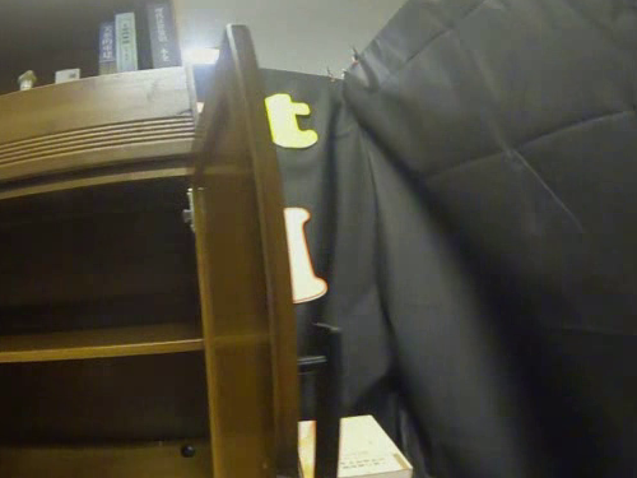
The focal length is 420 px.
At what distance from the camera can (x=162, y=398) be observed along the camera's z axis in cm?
69.7

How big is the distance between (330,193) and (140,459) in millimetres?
1032

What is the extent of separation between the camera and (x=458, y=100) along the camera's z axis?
2.885 feet

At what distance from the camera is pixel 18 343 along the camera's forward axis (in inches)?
15.50

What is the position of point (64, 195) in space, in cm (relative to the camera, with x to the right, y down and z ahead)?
(-29.8, -7.2, 42.4)

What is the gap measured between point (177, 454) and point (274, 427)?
0.622 m

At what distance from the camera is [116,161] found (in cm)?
41.1

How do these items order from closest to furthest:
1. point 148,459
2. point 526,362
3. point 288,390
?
point 288,390
point 148,459
point 526,362

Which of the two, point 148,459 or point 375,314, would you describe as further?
point 375,314

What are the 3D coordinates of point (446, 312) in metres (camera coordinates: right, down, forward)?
(0.328, 0.188, 0.981)

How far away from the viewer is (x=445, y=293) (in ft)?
3.265

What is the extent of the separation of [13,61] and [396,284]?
1.157 meters

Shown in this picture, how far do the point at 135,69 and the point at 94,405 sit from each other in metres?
0.728

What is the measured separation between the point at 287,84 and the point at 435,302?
40.13 inches

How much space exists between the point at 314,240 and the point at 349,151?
38.6cm

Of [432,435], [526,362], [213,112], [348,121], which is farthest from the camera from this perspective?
[348,121]

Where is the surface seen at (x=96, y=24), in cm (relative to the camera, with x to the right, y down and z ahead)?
(-39.8, -54.5, 67.1)

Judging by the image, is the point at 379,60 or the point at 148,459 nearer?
the point at 148,459

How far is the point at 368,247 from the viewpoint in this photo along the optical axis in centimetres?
127.1

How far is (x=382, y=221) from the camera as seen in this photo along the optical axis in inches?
48.33

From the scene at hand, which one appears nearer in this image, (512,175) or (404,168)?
(512,175)

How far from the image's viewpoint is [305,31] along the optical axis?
158.4 cm

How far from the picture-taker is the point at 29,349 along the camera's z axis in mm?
357
